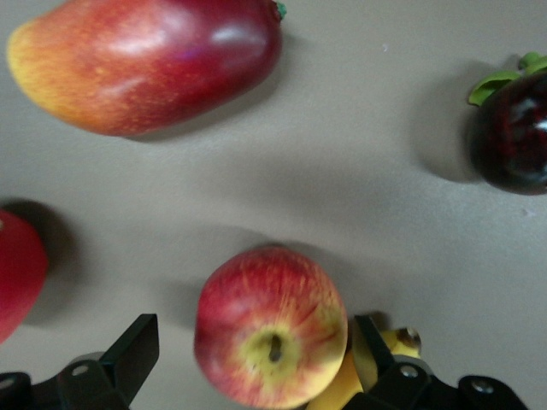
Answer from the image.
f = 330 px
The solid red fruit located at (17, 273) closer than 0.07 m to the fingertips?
No.
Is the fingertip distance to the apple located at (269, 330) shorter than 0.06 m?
Yes.
